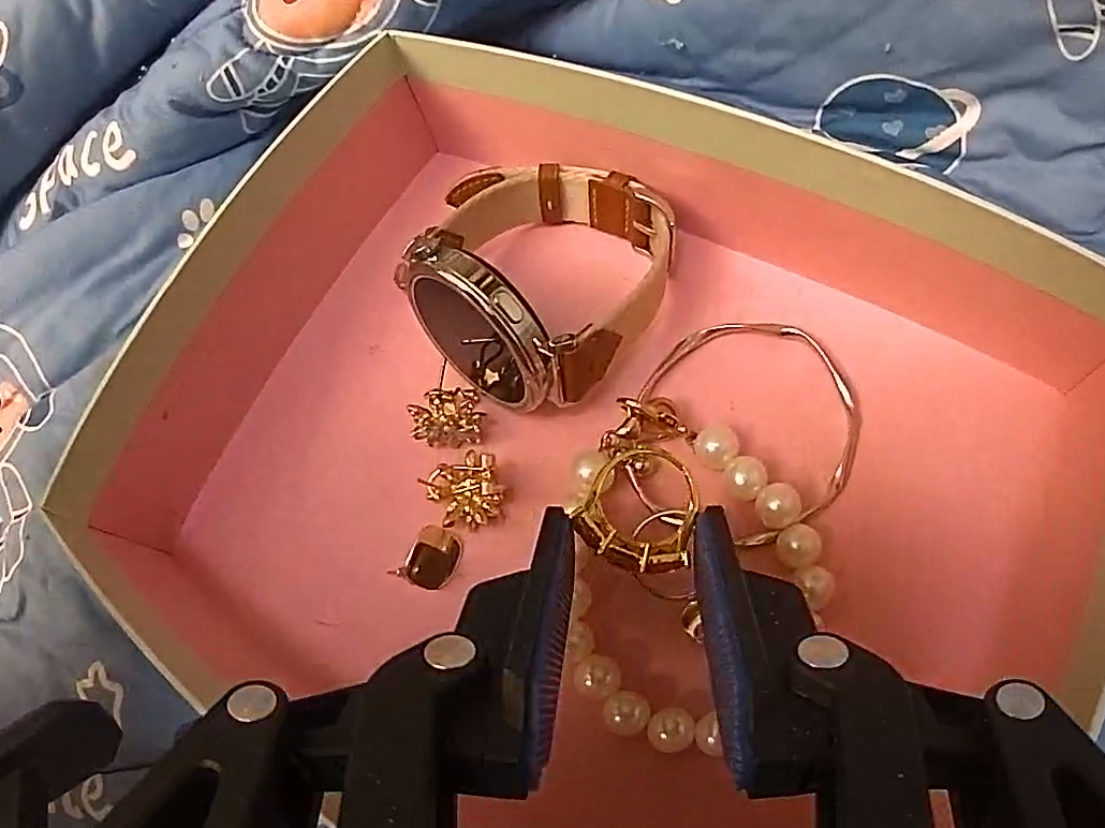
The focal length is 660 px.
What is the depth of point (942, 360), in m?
0.149
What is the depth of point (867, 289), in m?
0.153
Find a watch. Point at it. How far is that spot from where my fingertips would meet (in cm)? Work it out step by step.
Where the fingertips would meet: pixel (635, 537), depth ≈ 12.9 cm
Watch: pixel (473, 314), depth ≈ 12.8 cm
Ahead = object depth − fingertip depth = 12.8 − 12.9 = -0.1 cm
Right of the fingertips ≈ -3.2 cm
Down from the fingertips ≈ -4.5 cm
Straight-line distance = √(ahead² + right² + down²) = √((-0.1)² + (-3.2)² + (-4.5)²) = 5.5 cm
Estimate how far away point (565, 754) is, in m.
0.119
